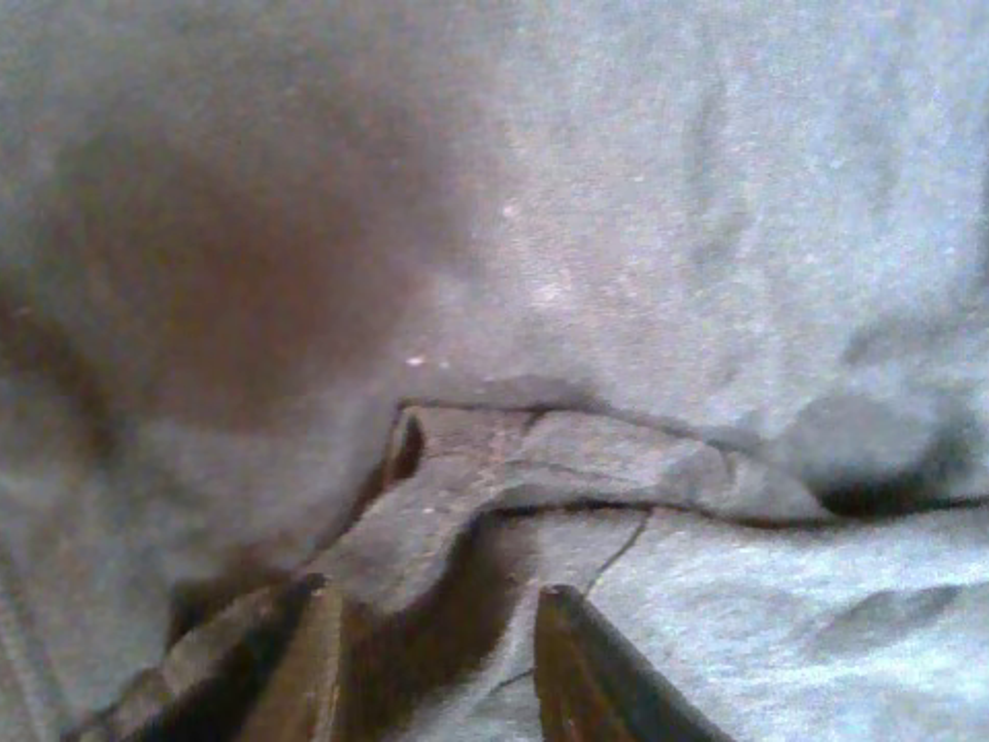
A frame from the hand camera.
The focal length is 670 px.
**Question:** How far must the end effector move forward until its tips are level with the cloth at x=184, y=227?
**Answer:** 4.0 cm.

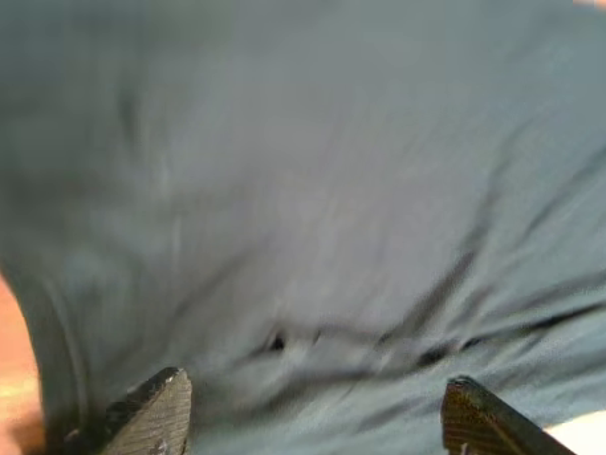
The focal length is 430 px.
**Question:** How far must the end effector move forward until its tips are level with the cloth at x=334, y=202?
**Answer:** 13.4 cm.

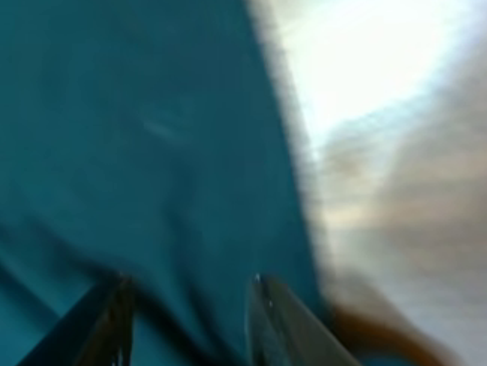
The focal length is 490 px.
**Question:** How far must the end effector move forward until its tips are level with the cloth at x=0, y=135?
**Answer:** 14.6 cm.

